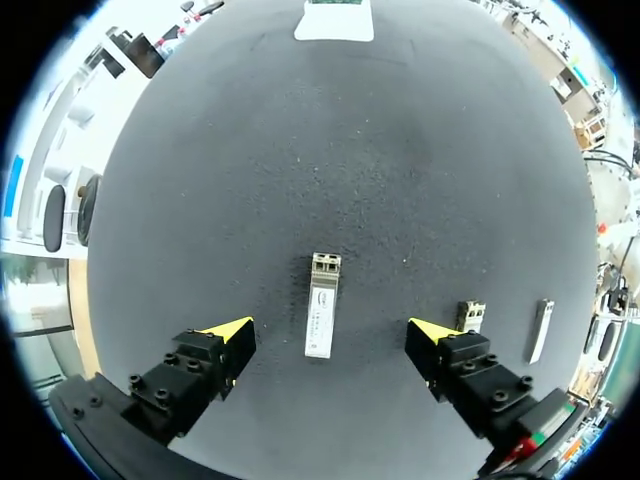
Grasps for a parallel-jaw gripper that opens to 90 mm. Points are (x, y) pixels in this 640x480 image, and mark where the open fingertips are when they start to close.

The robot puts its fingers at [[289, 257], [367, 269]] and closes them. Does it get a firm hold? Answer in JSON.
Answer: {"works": true}

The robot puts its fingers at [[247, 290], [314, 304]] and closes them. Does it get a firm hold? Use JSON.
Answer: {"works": false, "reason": "finger_hits_object"}

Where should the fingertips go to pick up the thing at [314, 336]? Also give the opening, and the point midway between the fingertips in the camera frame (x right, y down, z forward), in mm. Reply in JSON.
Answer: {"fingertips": [[288, 303], [356, 311]], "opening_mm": 36, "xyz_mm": [-4, 33, 105]}

